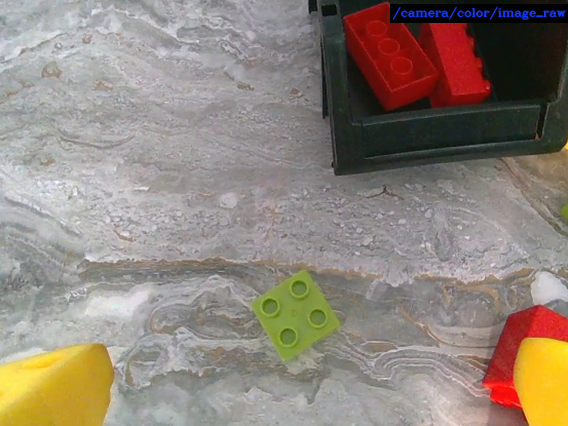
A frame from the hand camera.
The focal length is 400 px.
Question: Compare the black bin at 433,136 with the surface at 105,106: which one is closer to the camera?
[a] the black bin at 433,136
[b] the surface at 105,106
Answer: a

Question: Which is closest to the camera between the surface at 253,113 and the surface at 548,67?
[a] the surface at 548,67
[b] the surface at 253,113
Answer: a

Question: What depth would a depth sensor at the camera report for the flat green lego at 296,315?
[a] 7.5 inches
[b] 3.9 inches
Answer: a

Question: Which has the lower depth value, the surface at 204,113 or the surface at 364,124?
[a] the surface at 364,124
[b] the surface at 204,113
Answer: a

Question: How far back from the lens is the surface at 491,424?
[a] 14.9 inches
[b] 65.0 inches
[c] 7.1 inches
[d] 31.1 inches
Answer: c

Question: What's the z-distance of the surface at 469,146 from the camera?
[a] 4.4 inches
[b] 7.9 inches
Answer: b

